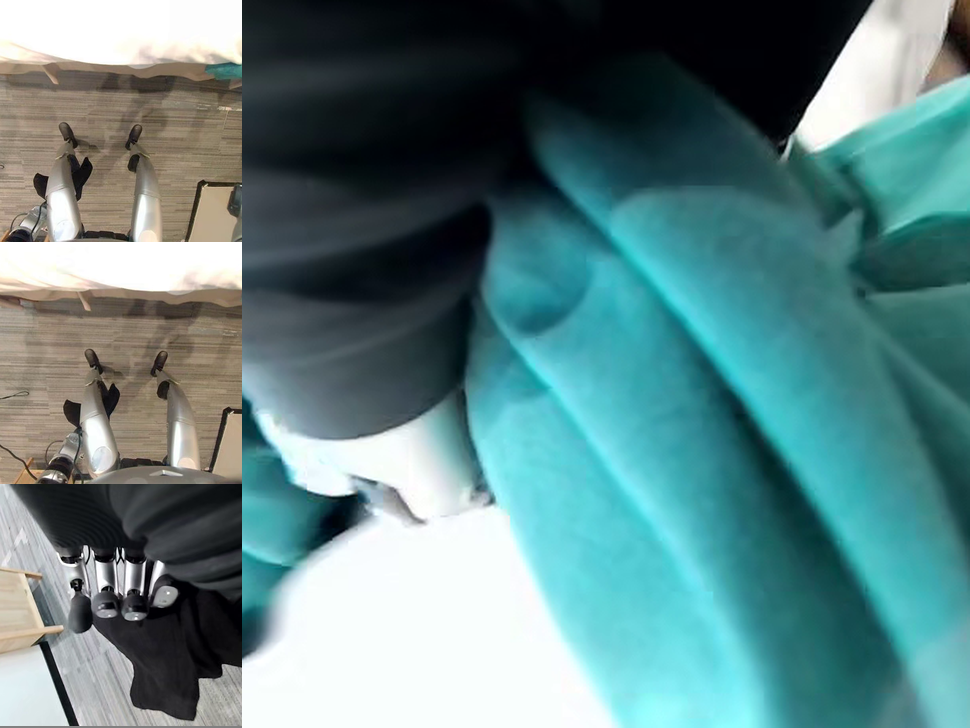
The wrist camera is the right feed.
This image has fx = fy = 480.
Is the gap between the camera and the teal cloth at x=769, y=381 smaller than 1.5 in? Nope
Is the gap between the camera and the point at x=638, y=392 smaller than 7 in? Yep
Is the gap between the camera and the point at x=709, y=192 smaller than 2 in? Nope
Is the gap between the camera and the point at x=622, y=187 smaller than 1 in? Nope
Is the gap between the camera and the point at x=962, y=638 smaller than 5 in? Yep
